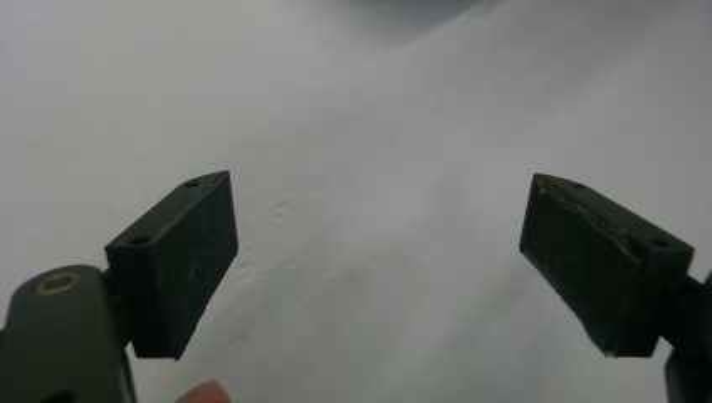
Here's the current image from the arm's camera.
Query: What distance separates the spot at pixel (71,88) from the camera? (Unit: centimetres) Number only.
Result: 16.6
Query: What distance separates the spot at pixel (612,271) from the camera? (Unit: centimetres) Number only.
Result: 6.9
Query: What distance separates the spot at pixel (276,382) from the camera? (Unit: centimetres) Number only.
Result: 11.4
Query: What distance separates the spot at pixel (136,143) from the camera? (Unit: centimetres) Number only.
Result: 15.3
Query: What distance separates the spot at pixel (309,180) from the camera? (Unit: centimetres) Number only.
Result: 14.6
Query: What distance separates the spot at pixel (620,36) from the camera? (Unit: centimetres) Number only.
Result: 18.5
